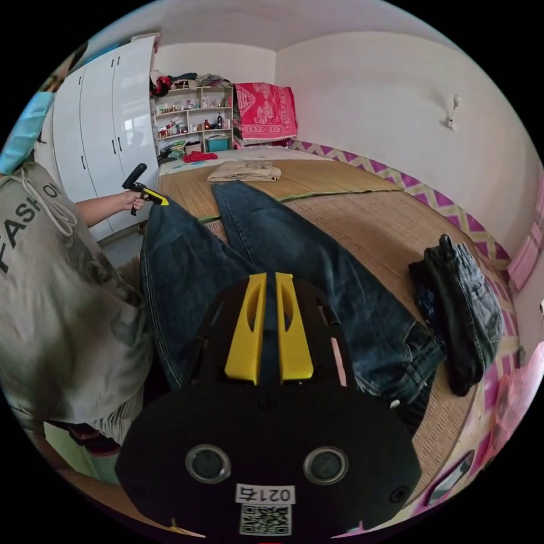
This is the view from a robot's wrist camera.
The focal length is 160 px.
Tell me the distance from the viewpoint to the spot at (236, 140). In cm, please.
202.1

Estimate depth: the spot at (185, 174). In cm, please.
99.0

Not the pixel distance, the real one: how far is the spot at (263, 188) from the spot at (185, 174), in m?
0.714

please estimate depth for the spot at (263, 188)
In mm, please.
733

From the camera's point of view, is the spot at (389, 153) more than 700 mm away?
Yes

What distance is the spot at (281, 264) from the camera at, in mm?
373

